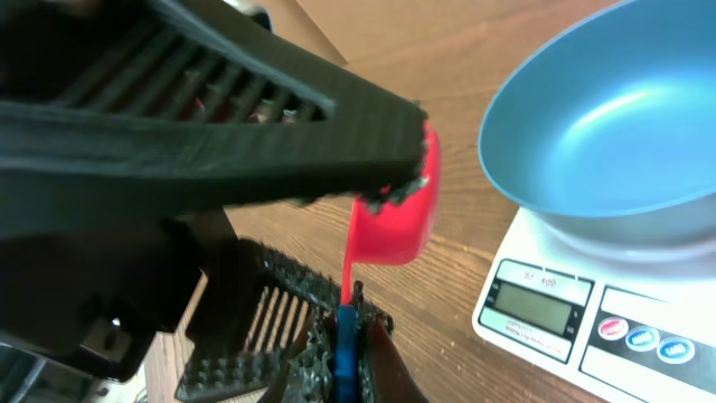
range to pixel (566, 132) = 11.3 inches
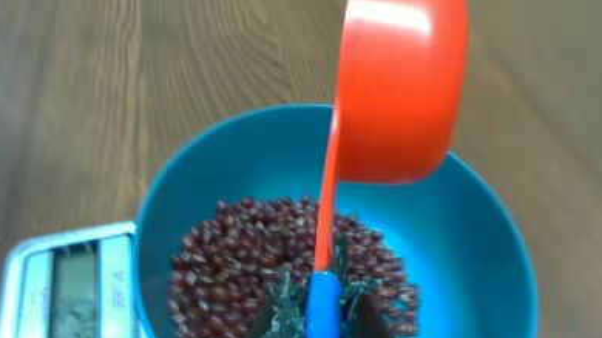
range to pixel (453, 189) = 10.2 inches
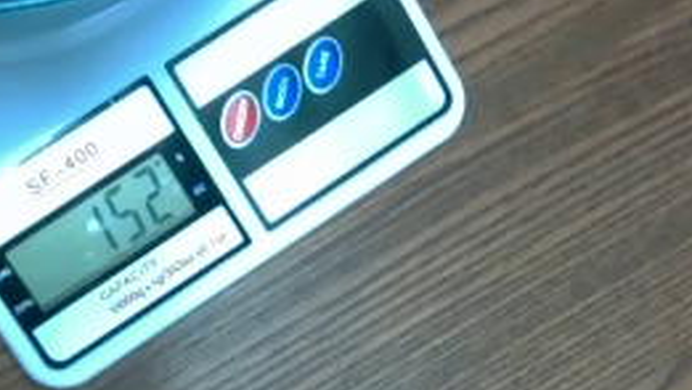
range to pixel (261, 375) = 10.3 inches
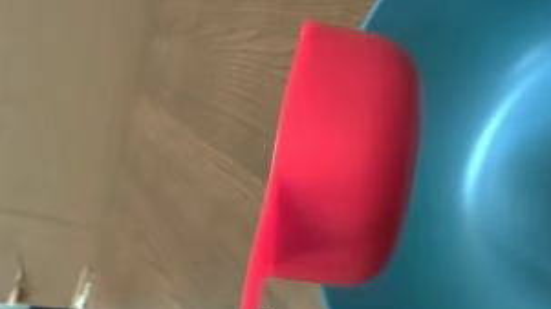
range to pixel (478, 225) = 9.9 inches
